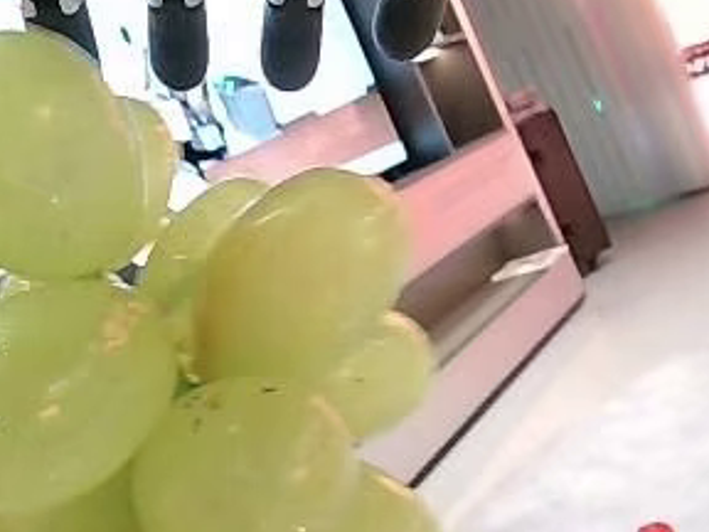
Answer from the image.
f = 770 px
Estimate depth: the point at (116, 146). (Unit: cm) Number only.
9.7
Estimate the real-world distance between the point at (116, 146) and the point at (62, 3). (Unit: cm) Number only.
7.0
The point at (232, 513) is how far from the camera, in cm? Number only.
9.2
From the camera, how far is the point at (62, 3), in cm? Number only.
14.9
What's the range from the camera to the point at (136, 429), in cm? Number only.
9.5
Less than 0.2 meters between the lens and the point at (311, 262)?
yes
